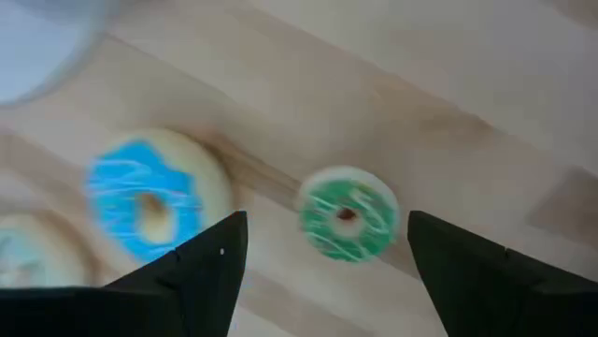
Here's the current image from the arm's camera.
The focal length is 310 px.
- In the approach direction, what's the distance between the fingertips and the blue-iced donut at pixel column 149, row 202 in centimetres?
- 4.5 centimetres.
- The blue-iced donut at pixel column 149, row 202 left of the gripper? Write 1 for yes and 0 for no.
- 1
